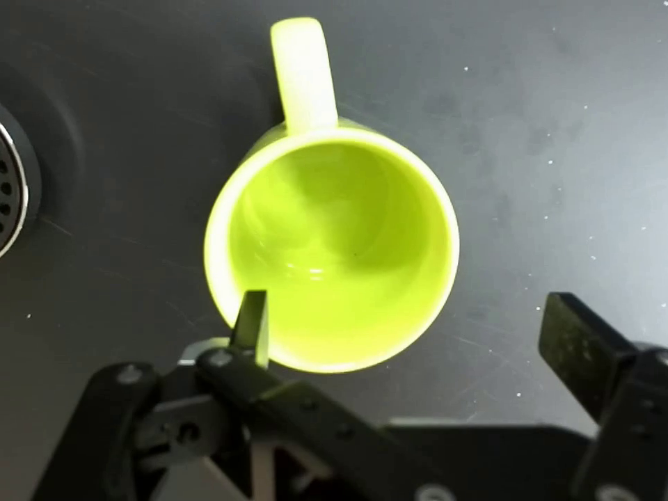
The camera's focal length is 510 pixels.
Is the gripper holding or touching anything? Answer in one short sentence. The gripper isn't holding anything, though its left finger overlaps the mug's rim in view and may be touching it.
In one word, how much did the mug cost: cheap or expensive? Unknown
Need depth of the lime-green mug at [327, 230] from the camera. 25.6 cm
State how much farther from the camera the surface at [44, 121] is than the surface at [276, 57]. 7.2 cm
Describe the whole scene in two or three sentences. A lime-green mug, seen from above, sits on a dark, scratched surface dotted with small white specks. Black gripper fingers reach in from the bottom of the view, and part of a round, dark object with holes and a shiny rim shows at the left edge.
